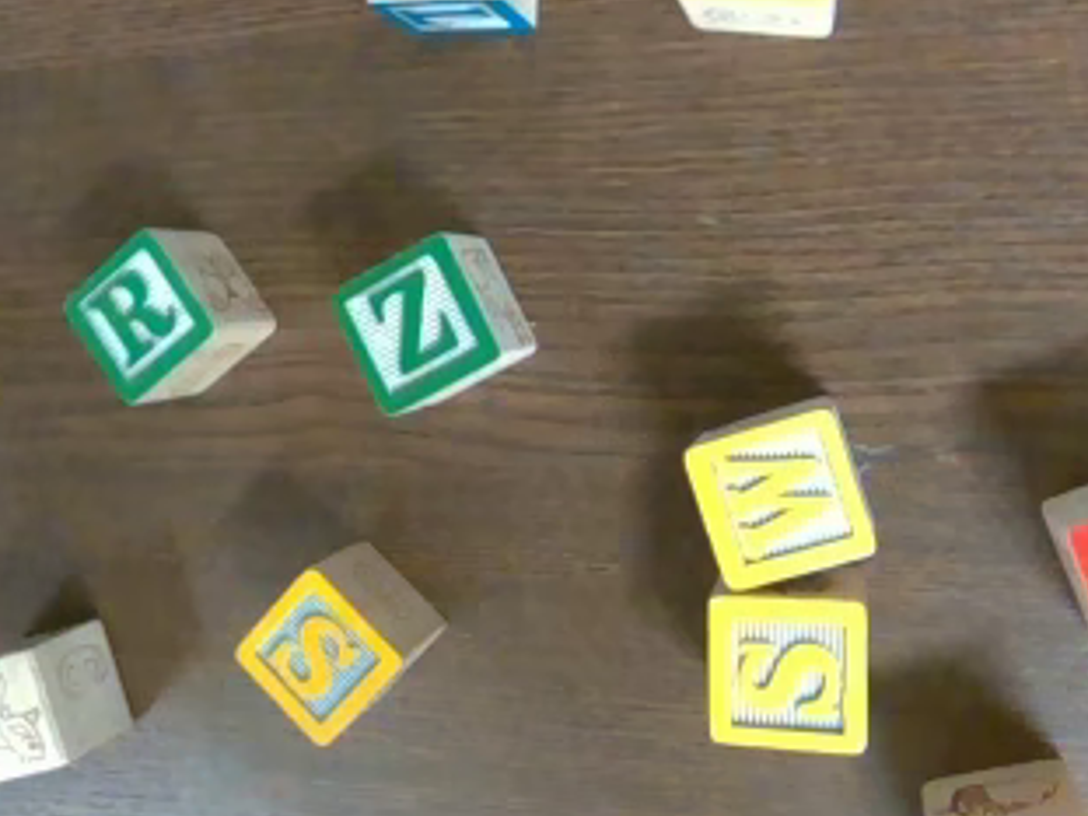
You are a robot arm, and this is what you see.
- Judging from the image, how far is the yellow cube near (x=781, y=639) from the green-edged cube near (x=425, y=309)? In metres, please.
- I get 0.099 metres.
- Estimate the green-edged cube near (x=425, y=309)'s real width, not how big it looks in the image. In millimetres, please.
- Probably around 35 millimetres.
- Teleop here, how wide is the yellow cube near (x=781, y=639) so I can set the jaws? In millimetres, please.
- I'd say 30 millimetres.
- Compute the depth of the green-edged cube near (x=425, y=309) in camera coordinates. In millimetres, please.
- 241 millimetres from the camera.
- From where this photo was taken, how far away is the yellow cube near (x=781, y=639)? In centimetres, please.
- Maybe 22.4 centimetres.
